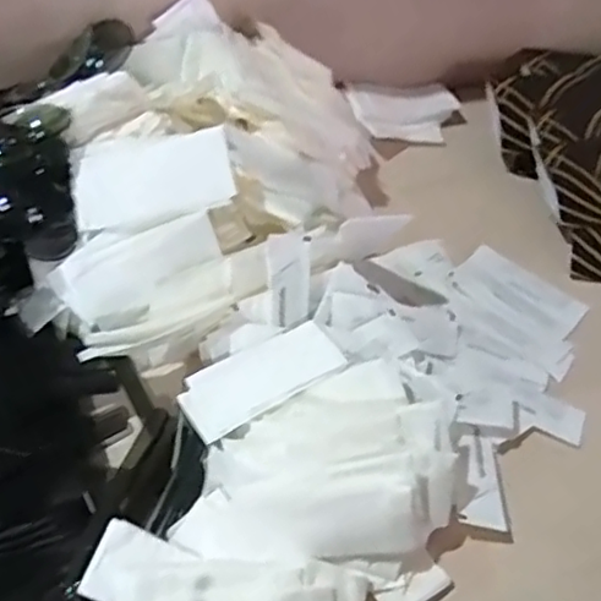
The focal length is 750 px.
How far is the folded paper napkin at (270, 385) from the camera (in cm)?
44.6
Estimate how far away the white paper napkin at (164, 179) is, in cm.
46.4
